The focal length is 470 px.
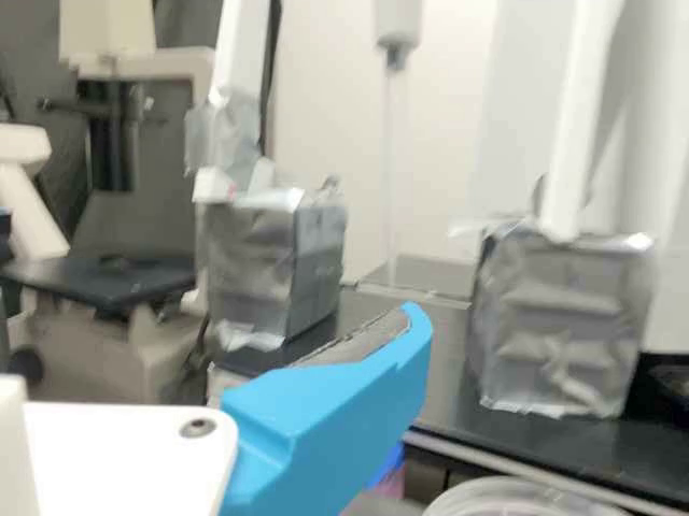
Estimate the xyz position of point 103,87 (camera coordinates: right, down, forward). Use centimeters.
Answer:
(-23.4, -16.3, 45.4)

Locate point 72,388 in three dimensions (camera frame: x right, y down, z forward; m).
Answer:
(-0.283, 0.135, 0.486)

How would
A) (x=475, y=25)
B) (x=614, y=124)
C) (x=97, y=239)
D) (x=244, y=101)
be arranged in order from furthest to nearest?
1. (x=97, y=239)
2. (x=475, y=25)
3. (x=244, y=101)
4. (x=614, y=124)

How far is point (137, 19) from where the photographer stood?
453 mm

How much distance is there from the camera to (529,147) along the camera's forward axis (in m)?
0.418

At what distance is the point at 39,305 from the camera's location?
504 millimetres

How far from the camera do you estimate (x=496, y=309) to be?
30.0cm

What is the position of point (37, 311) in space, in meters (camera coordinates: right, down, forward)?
(-0.331, 0.057, 0.504)

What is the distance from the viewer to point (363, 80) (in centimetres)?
121.7

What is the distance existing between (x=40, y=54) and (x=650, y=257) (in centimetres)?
123.1

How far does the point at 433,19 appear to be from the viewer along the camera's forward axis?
1.110 m

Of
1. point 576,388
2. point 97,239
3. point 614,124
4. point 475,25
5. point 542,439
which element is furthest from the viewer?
point 97,239

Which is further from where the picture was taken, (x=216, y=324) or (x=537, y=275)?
(x=216, y=324)

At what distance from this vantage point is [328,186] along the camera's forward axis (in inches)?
20.01

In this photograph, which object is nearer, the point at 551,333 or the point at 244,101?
the point at 551,333

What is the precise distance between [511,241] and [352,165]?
100.9 cm

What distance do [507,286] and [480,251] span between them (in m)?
0.058

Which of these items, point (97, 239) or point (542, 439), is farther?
point (97, 239)

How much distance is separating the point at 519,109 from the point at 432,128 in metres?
0.745

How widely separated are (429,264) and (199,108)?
45.5cm

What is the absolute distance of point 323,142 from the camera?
1293 mm

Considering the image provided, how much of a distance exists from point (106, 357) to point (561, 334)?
407 millimetres

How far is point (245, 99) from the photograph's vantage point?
1.313 ft
